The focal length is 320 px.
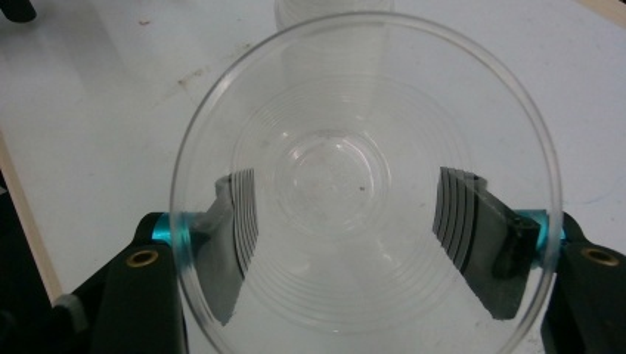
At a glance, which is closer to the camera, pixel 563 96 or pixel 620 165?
pixel 620 165

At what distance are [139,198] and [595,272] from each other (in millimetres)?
247

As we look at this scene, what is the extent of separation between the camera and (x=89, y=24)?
0.312 meters

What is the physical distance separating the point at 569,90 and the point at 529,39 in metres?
0.063

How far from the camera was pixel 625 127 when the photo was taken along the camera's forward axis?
25.3 centimetres

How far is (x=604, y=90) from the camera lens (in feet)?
0.885

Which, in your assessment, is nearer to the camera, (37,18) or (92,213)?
(92,213)

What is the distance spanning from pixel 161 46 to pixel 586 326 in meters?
0.341

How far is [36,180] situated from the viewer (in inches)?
9.39

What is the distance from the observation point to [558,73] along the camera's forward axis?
27.9 centimetres

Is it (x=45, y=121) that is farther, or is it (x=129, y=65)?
(x=129, y=65)

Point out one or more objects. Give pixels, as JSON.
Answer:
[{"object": "clear plastic cup", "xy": [365, 183]}]

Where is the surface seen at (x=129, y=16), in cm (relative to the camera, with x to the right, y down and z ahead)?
(-18.2, -15.9, 31.7)

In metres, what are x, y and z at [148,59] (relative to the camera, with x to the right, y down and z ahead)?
(-0.150, -0.107, 0.291)

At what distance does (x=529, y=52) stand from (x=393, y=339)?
0.276 metres

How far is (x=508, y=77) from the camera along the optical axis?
0.272 metres

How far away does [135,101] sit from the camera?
10.63 inches

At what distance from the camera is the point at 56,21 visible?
1.032 feet
